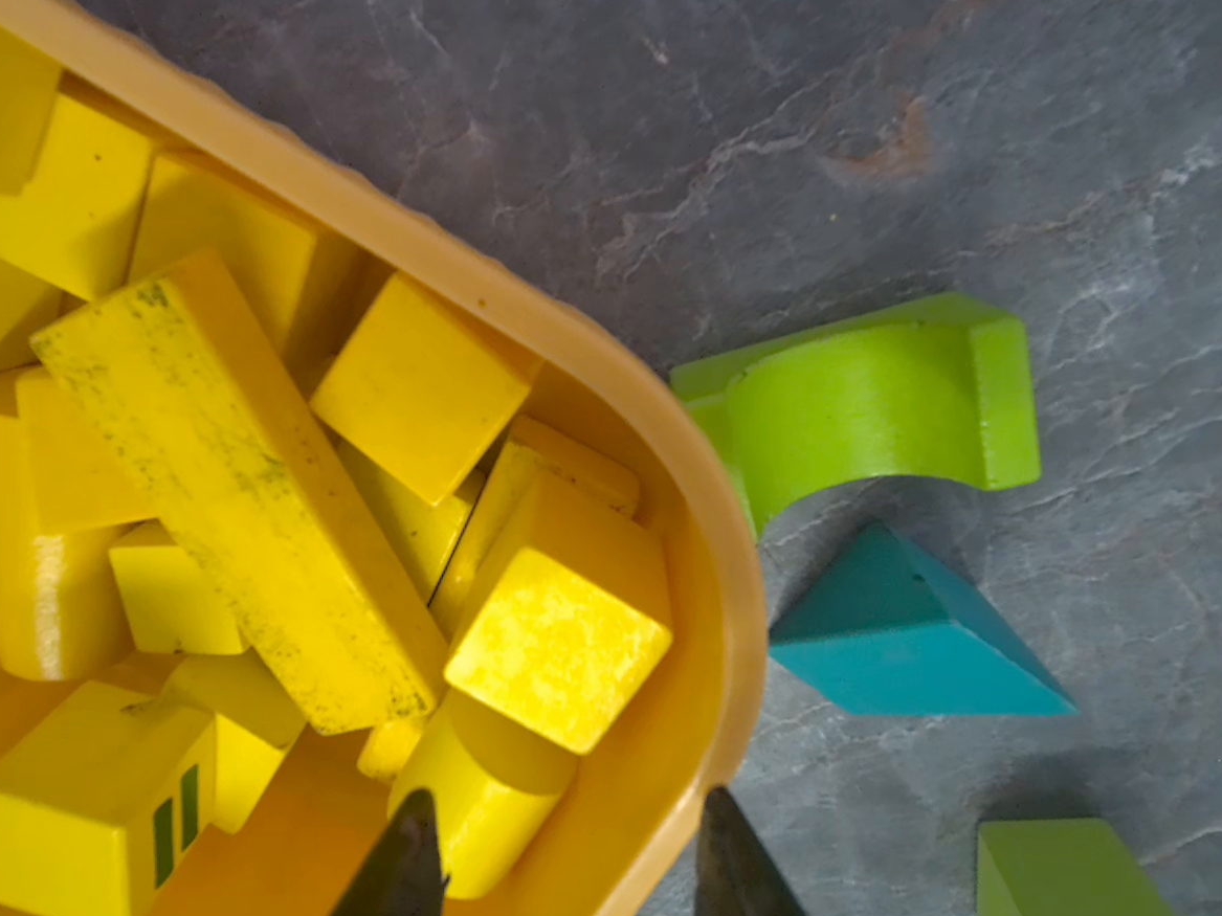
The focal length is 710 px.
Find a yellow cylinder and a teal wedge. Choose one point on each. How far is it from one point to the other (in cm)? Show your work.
Yellow cylinder: at (487, 816), depth ≈ 13.2 cm
Teal wedge: at (911, 640), depth ≈ 13.0 cm
Difference in the image plane ≈ 8.4 cm
Depth difference = 13.2 - 13.0 = 0.2 cm
Distance = sqrt(difference in the image plane^2 + depth difference^2) = sqrt(8.4^2 + 0.2^2) = 8.4 cm
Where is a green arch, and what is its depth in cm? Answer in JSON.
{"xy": [878, 402], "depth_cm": 13.5}
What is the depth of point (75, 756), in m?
0.135
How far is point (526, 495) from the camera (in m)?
0.135
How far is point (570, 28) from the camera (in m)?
0.134
